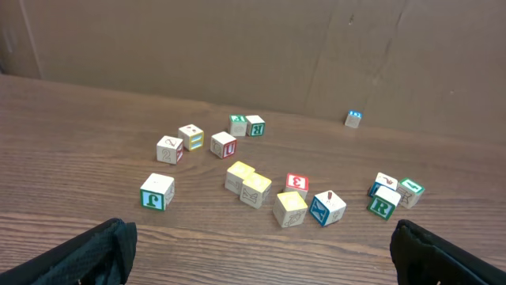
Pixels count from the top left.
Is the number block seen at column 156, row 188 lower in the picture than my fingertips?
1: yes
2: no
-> 2
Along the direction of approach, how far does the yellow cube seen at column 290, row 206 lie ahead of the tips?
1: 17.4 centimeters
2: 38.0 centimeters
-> 1
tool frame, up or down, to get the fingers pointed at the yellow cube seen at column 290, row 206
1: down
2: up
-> 1
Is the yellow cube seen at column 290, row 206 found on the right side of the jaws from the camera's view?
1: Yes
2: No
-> 1
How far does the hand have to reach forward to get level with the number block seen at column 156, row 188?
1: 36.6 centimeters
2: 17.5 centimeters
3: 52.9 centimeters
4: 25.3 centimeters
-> 2
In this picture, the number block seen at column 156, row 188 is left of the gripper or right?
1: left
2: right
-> 1
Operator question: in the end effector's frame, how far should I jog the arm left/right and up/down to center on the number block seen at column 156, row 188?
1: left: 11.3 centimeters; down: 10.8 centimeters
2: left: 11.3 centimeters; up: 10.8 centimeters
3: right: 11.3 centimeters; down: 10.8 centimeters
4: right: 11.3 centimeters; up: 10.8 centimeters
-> 1
